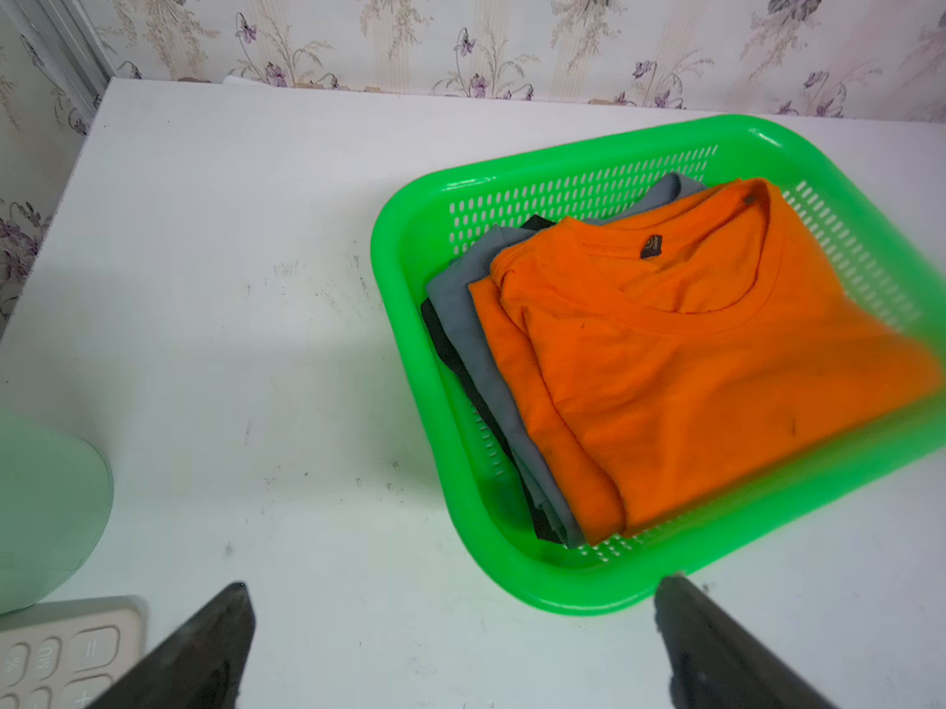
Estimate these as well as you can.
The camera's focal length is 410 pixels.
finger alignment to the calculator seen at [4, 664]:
Left 24.3 cm, down 14.5 cm.
